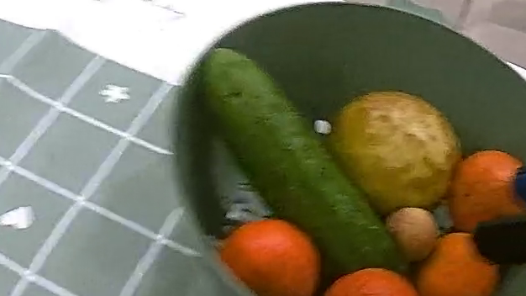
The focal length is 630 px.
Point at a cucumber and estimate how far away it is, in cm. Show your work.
Position in the image: (279, 150)
Endpoints: (261, 196), (325, 148)
Size in the image = sqrt((325 - 261)^2 + (196 - 148)^2) = 80 px
Real size ≈ 3.5 cm
Distance from the camera = focal length * real size / size in the image = 630 * 3.5 / 80 = 27.6 cm
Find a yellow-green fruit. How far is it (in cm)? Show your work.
Position in the image: (396, 146)
Endpoints: (357, 99), (439, 198)
Size in the image = sqrt((439 - 357)^2 + (198 - 99)^2) = 129 px
Real size ≈ 6.4 cm
Distance from the camera = focal length * real size / size in the image = 630 * 6.4 / 129 = 31.3 cm
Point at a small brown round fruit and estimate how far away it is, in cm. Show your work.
Position in the image: (414, 229)
Endpoints: (402, 208), (430, 254)
Size in the image = sqrt((430 - 402)^2 + (254 - 208)^2) = 54 px
Real size ≈ 2.6 cm
Distance from the camera = focal length * real size / size in the image = 630 * 2.6 / 54 = 30.3 cm
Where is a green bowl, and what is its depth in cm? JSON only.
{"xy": [326, 55], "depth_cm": 32.4}
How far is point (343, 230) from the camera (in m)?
0.272
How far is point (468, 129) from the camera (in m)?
0.325
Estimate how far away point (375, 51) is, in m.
0.324
